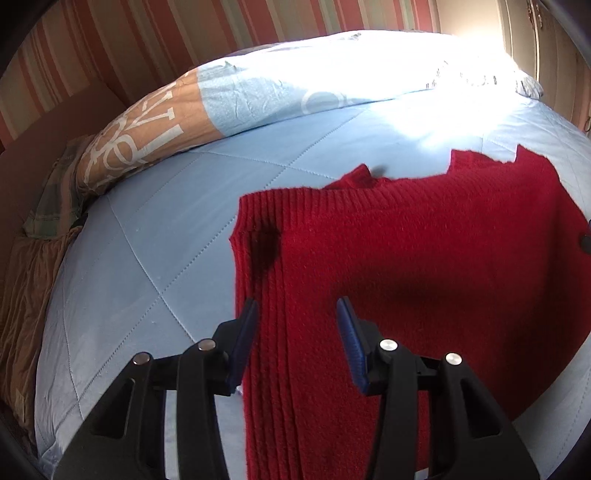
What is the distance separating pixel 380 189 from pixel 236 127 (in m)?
0.37

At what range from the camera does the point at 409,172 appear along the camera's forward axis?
9.74 inches

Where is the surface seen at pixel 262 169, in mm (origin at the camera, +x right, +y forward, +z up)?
(-52, 331, 112)

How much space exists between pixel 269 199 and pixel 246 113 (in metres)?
0.31

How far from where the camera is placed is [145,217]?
13.75 inches

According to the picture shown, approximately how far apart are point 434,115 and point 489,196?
281 mm

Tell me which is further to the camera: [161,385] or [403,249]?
[403,249]

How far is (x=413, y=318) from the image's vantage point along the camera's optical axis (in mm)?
131

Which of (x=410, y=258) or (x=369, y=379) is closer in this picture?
(x=369, y=379)

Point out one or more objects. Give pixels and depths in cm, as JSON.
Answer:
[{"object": "red knit sweater", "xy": [425, 266], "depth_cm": 14.6}, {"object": "pale blue quilted bedspread", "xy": [155, 236], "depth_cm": 30.3}]

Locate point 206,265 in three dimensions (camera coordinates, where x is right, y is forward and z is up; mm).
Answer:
(-102, 243, -26)

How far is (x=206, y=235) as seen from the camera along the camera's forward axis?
274mm

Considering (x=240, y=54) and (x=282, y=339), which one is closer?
(x=282, y=339)

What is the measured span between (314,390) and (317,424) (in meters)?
0.02

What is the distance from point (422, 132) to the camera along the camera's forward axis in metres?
0.30

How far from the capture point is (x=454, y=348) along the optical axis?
110mm

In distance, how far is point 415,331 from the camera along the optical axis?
0.13 meters

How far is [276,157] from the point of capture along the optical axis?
0.34 meters
